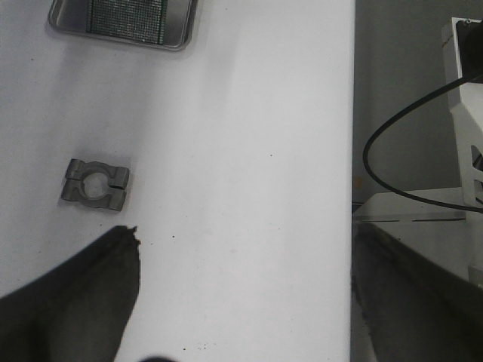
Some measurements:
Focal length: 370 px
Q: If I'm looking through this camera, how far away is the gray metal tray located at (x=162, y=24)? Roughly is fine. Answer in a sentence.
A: The camera is 392 mm from the gray metal tray located at (x=162, y=24).
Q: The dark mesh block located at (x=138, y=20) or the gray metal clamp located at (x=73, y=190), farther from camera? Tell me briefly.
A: The dark mesh block is more distant.
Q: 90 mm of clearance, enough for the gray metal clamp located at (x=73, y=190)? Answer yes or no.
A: Yes
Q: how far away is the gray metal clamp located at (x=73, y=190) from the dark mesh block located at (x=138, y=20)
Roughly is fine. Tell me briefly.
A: Best guess: 189 mm.
